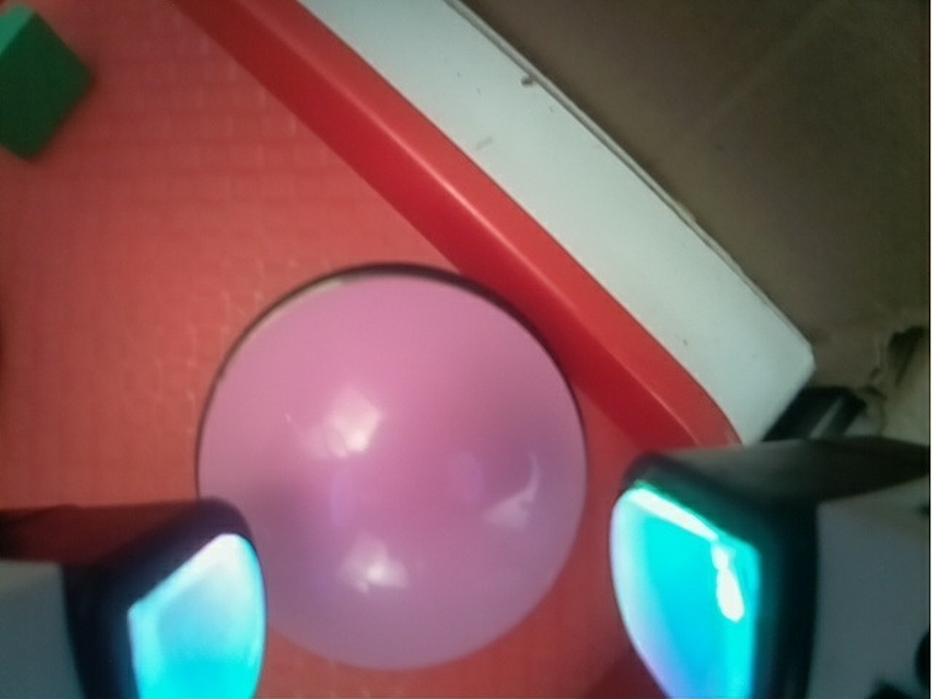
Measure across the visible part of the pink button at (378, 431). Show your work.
Real size ≈ 7.1 cm
Opposite edges: (302, 290), (493, 640)
Size in pixels = √((493 - 302)² + (640 - 290)²) = 399 px
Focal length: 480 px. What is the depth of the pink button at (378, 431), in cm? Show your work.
Depth = focal length · real size / size in pixels = 480 · 7.1 / 399 = 8.5 cm
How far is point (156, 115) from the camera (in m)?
0.118
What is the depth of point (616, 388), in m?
0.111
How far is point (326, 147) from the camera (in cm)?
12.2
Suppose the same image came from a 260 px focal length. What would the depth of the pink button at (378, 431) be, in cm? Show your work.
Depth = focal length · real size / size in pixels = 260 · 7.1 / 399 = 4.6 cm
